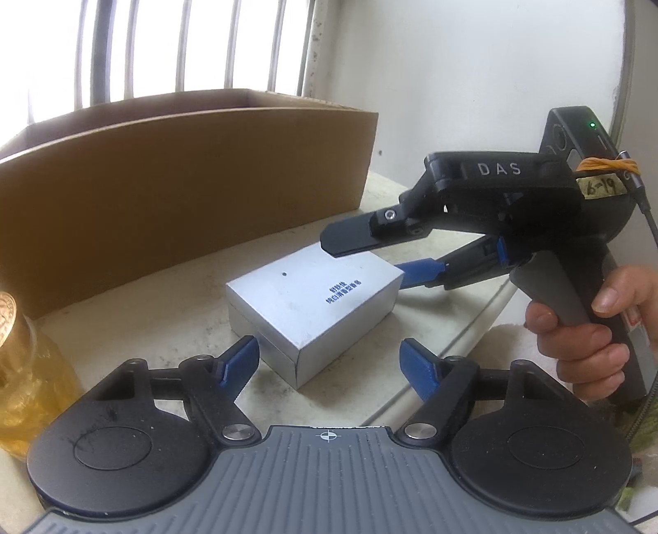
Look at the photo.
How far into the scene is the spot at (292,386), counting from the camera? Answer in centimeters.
13.5
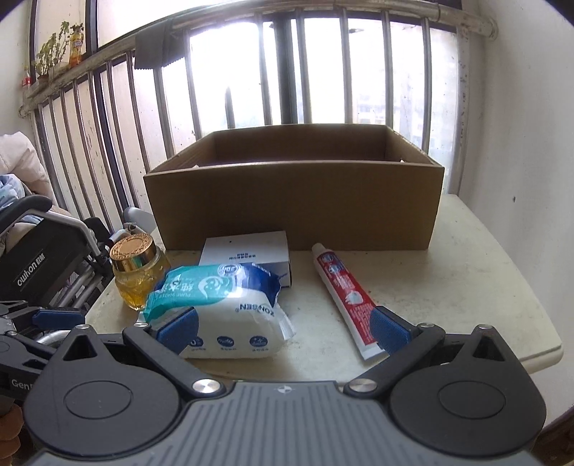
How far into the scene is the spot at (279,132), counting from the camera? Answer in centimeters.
57.4
